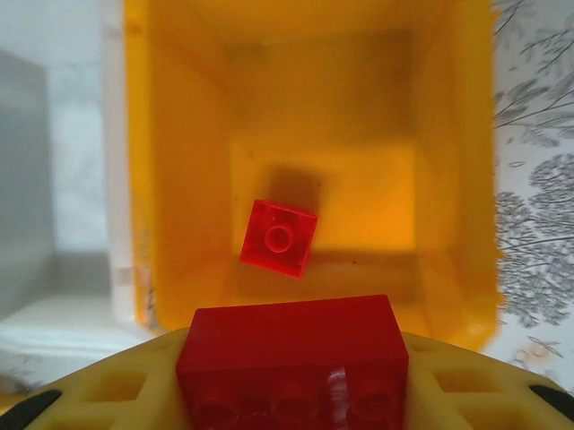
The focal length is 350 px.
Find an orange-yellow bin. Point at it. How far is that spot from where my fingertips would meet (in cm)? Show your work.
Where the fingertips would meet: pixel (294, 347), depth ≈ 9.3 cm
Orange-yellow bin: pixel (343, 111), depth ≈ 18.4 cm
Ahead = object depth - fingertip depth = 18.4 - 9.3 = 9.1 cm
Right of the fingertips ≈ 2.7 cm
Down from the fingertips ≈ -9.0 cm
Total distance = sqrt(ahead^2 + right^2 + down^2) = sqrt(9.1^2 + 2.7^2 + (-9.0)^2) = 13.1 cm
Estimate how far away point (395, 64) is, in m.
0.178
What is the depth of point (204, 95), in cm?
16.5
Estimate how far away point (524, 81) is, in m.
0.169
